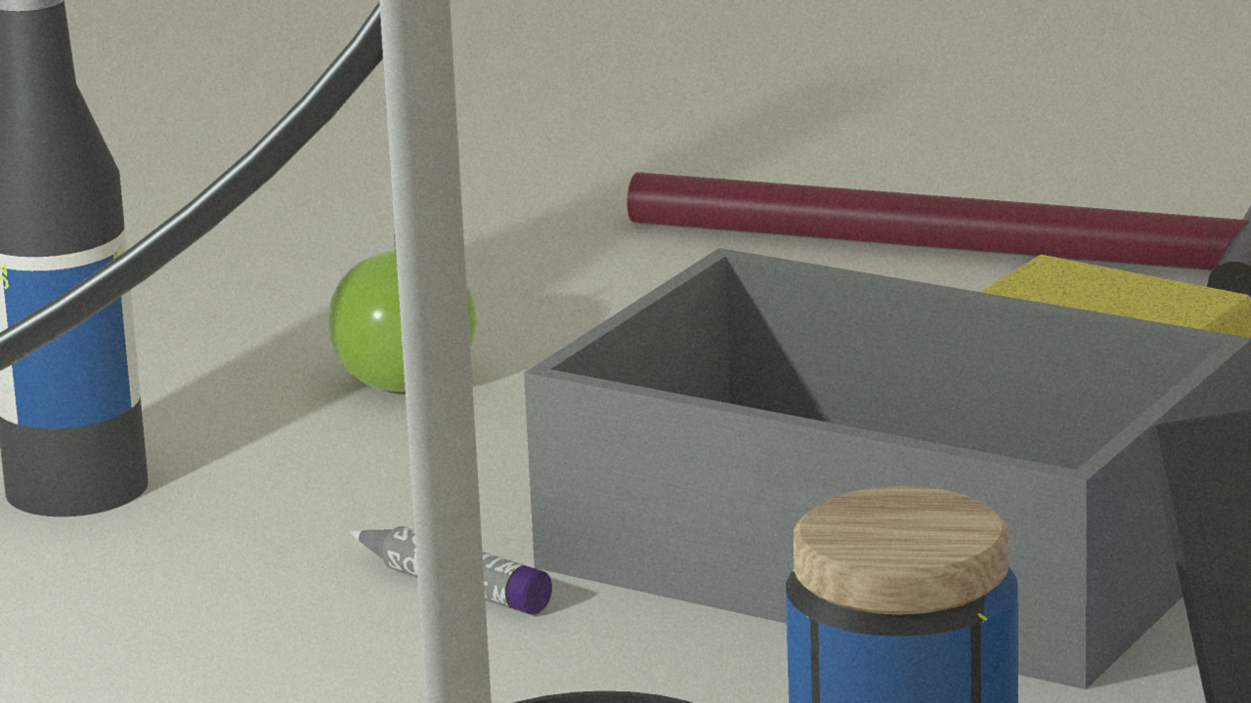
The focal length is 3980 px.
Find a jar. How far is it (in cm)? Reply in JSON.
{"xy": [902, 600], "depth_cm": 121.1}
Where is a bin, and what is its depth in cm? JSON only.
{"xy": [884, 370], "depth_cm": 164.2}
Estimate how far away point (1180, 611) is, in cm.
152.4
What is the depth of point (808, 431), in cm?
149.2
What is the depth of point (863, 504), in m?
1.255
